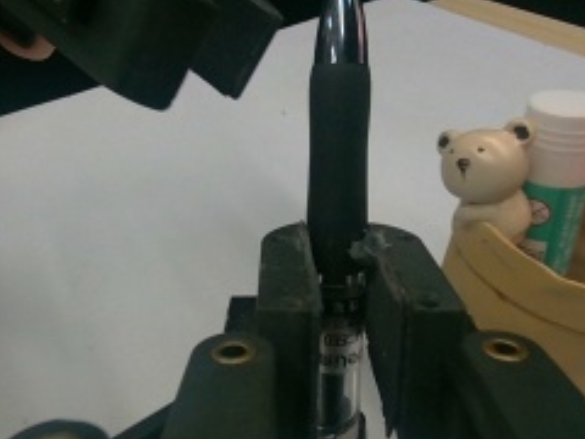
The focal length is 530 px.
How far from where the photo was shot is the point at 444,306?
0.237 feet

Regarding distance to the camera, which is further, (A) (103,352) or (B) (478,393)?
(A) (103,352)

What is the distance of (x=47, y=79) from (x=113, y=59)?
3.634ft

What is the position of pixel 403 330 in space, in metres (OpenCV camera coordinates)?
(0.015, 0.015, 0.072)

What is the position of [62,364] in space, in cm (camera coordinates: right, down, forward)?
(-10.6, 6.7, 24.0)

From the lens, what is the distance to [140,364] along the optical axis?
0.775 feet

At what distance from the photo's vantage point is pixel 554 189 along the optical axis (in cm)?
17.5

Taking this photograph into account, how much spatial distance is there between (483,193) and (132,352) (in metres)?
0.168

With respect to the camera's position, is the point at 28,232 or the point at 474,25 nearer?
the point at 28,232

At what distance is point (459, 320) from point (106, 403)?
0.193 metres

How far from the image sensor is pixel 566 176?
6.79 inches

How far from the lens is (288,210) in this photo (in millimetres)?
314

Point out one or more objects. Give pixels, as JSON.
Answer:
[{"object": "black pen", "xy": [337, 130]}]

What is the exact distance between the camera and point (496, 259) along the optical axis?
0.170 m

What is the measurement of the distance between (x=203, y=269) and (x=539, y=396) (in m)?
0.233

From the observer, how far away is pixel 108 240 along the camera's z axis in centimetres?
30.7

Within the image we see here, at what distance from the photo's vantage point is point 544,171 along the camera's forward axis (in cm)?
17.4
